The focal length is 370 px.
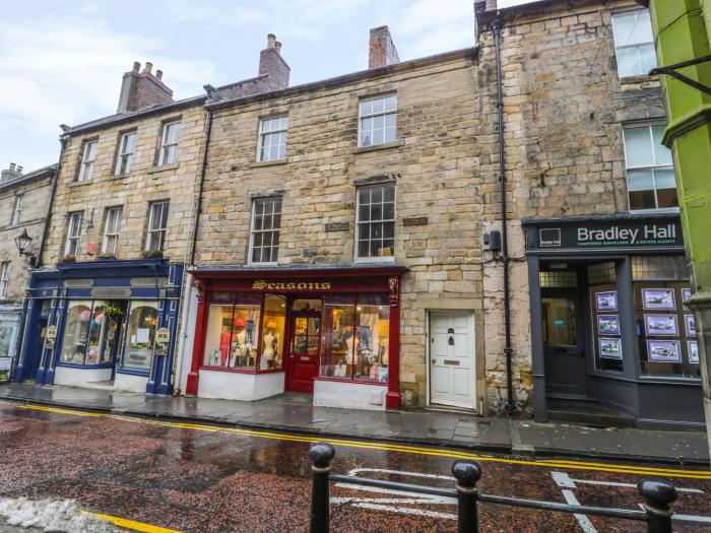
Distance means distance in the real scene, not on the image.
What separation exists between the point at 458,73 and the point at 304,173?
5263 millimetres

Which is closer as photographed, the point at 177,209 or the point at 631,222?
the point at 631,222

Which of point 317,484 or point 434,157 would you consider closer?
point 317,484

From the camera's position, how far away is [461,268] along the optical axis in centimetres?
932

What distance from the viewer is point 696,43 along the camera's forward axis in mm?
2984

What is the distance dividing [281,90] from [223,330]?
8.07 m

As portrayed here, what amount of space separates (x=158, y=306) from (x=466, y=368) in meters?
9.81

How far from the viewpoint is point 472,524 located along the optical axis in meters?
2.39

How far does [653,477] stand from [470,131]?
817 centimetres

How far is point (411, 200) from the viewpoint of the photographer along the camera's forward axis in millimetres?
10117

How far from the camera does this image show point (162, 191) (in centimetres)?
1334

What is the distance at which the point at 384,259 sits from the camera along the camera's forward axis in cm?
1020

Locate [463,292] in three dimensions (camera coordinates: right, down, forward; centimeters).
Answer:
(271, 66, 922)

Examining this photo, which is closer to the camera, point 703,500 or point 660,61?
point 660,61

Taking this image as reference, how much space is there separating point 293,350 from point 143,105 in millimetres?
12910

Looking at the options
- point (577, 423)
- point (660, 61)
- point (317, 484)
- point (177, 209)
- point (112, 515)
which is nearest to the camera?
point (317, 484)

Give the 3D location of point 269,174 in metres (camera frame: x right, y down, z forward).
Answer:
(-2.80, -3.01, 11.98)

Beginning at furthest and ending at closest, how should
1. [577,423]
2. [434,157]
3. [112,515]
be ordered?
[434,157] > [577,423] > [112,515]

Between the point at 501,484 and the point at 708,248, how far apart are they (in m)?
3.68

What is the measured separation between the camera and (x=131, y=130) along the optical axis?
14.6 meters

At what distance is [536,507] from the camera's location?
2.34 m

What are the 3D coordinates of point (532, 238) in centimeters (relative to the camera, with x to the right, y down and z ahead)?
(424, -68, 881)

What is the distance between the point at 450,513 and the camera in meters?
4.02
